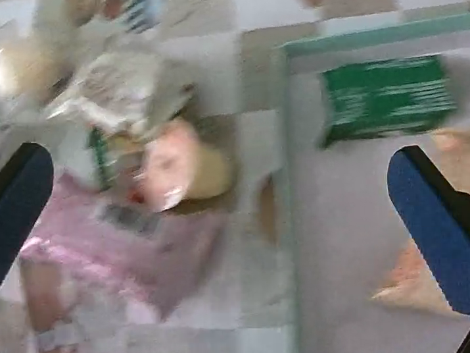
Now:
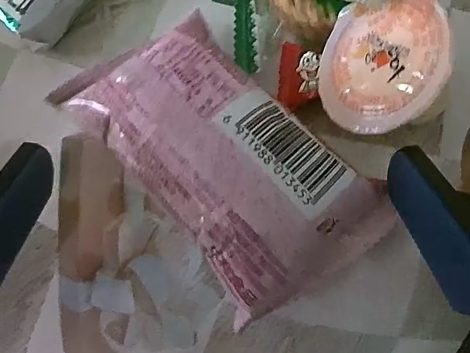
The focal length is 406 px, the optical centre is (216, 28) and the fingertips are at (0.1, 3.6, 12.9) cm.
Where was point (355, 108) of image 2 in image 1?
[162, 196]
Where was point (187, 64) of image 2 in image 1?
[67, 199]
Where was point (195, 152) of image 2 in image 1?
[87, 240]
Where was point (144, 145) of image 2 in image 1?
[62, 247]
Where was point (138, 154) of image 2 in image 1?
[61, 253]
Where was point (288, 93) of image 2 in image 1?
[134, 193]
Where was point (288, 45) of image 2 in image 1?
[128, 166]
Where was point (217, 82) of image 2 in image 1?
[84, 202]
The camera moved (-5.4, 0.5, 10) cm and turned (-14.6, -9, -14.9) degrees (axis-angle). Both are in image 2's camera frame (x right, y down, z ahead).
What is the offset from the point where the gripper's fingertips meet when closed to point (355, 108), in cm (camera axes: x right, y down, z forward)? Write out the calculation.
Match in image 1: (162, 196)
Lens distortion: too large to triangulate
Estimated depth ≈ 11.4 cm
Right of the camera ≈ 4.1 cm
Down from the camera ≈ 2.4 cm
From the fingertips = (right, down, depth) - fingertips = (4.1, 2.4, 11.4) - (0.1, 3.6, 12.9) = (4.0, -1.2, -1.5) cm
Is that point where the fingertips would close? maybe
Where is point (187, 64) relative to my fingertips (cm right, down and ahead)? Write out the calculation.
Match in image 1: (67, 199)
Lens distortion: too large to triangulate
Estimated depth ≈ 12.4 cm
Right of the camera = (x - centre x) * depth / focal length = (187 - 216) * 12.4 / 406 = -0.9 cm
Down from the camera = (y - centre y) * depth / focal length = (64 - 28) * 12.4 / 406 = 1.1 cm
From the fingertips = (right, down, depth) - fingertips = (-0.9, 1.1, 12.4) - (0.1, 3.6, 12.9) = (-1.0, -2.5, -0.5) cm
Is that point where the fingertips would close? no
